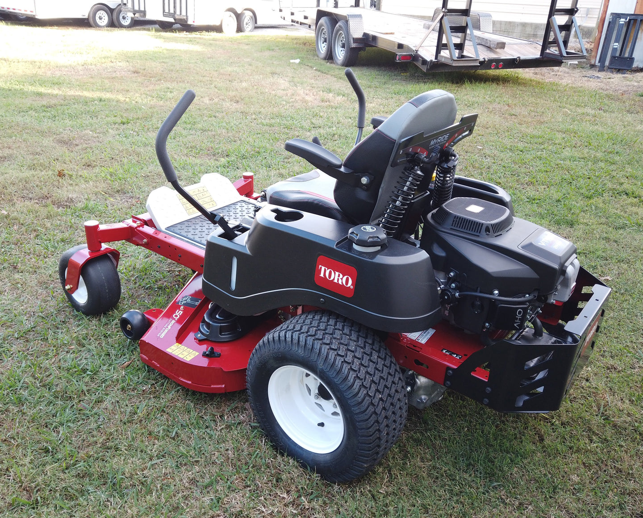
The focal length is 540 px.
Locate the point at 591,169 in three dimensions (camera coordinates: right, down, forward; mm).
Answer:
(2686, -890, 5359)

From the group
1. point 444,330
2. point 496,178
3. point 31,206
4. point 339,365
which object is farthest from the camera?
point 496,178

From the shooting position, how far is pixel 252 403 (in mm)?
2258

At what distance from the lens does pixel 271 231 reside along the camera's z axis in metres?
2.12

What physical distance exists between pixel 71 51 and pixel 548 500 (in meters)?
10.6

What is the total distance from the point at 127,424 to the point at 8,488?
0.49m

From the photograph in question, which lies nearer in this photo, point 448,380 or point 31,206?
point 448,380

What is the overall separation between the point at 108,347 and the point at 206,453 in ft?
3.10

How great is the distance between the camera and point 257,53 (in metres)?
10.9

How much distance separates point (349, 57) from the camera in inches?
381

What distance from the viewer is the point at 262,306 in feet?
7.35

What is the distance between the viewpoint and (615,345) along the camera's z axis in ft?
9.77

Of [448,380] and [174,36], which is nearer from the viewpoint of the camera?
[448,380]

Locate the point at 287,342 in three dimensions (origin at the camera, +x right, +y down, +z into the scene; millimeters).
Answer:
(-127, 315, 2027)

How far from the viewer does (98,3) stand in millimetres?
13242

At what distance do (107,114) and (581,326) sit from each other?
6143mm

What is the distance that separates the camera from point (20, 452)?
2.23m

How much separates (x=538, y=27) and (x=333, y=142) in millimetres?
9581

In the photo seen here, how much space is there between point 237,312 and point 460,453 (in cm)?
113

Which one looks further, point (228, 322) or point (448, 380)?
point (228, 322)

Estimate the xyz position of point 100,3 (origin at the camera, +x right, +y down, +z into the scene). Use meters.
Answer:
(-5.44, -6.29, 13.27)

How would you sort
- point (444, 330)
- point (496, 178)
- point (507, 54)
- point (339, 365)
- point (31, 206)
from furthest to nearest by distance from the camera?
point (507, 54), point (496, 178), point (31, 206), point (444, 330), point (339, 365)

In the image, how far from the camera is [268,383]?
217 cm
